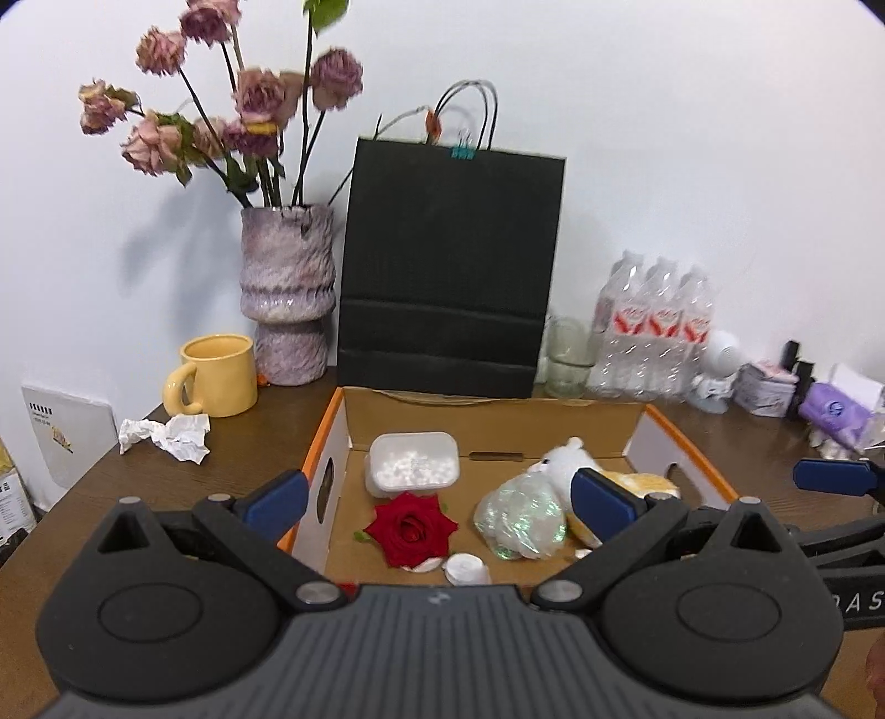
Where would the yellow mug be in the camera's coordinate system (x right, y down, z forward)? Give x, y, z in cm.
(-25.7, 0.7, 43.2)
